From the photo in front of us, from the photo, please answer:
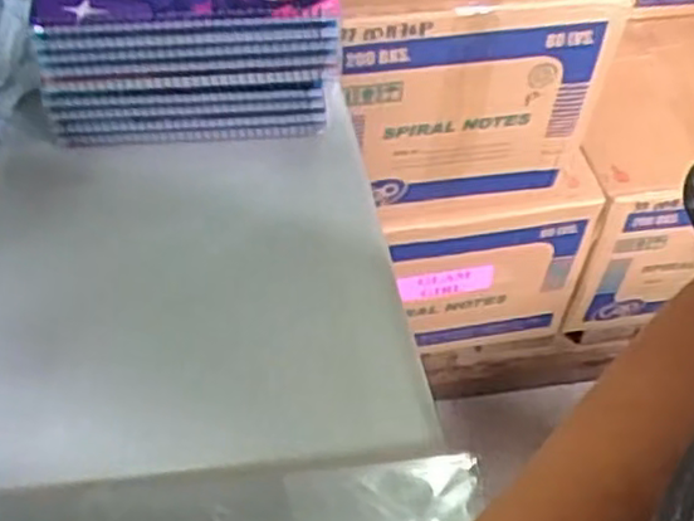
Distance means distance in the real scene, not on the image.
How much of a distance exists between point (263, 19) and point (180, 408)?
0.25 metres

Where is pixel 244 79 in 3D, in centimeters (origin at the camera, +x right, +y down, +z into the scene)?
(-7.0, -12.2, 56.8)

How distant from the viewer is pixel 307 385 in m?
0.49

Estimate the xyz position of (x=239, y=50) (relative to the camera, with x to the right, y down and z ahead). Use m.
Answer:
(-0.071, -0.138, 0.552)

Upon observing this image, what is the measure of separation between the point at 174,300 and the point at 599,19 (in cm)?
55.2

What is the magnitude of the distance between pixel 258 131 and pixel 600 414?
371 millimetres

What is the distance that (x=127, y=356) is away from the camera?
1.655 feet

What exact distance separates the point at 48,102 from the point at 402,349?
11.94 inches

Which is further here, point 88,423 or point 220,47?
point 220,47

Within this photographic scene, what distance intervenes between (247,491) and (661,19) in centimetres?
110.4

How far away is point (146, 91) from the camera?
57.1 centimetres

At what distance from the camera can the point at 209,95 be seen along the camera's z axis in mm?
584

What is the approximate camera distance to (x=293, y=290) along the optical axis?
0.54 m

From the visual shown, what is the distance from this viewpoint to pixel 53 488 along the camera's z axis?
446 millimetres

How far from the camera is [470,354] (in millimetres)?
1295

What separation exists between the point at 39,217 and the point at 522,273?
29.14 inches

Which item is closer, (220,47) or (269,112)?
(220,47)

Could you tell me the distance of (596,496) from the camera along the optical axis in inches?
11.82

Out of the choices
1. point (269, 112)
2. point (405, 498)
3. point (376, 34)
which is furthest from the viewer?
point (376, 34)

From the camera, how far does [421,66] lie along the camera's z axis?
852mm

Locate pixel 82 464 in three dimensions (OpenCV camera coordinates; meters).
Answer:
(-0.145, 0.112, 0.456)

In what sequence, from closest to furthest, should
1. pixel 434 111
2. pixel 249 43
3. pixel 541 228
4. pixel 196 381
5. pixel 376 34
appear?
pixel 196 381 → pixel 249 43 → pixel 376 34 → pixel 434 111 → pixel 541 228
